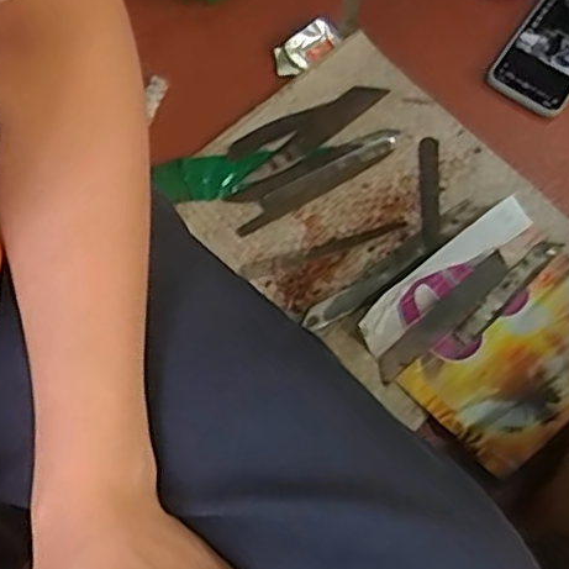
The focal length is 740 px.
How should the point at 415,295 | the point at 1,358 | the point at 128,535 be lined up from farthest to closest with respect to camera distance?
1. the point at 415,295
2. the point at 1,358
3. the point at 128,535

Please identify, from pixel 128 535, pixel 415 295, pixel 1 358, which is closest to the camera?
pixel 128 535

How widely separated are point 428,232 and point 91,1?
41.8cm

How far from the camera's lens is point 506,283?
641mm

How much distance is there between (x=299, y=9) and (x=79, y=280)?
50.9cm

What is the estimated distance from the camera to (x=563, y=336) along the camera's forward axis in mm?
606

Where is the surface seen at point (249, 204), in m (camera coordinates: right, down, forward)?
(-0.031, -0.072, 0.654)

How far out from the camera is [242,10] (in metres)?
0.72

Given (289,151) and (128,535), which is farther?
(289,151)

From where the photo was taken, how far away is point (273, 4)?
0.72m

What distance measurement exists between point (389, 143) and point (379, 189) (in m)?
0.05

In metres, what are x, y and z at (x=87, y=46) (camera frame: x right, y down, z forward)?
(-0.081, -0.098, 0.298)

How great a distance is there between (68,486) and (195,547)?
0.06 metres

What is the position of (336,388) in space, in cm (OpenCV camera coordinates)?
(2.4, 4.8, 34.9)

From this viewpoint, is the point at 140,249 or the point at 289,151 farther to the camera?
the point at 289,151

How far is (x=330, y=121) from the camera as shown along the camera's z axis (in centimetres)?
68.5

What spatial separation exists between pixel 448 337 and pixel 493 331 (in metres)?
0.04

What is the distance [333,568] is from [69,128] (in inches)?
8.21

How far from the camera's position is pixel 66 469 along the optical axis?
0.992 ft

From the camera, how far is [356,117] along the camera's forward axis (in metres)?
0.69

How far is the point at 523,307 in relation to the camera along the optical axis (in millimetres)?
624

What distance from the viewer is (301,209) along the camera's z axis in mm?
653

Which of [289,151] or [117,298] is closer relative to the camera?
[117,298]
